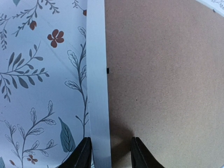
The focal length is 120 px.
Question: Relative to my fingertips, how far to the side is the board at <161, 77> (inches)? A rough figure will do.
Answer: 2 in right.

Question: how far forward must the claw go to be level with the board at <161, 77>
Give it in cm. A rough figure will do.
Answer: 3 cm.

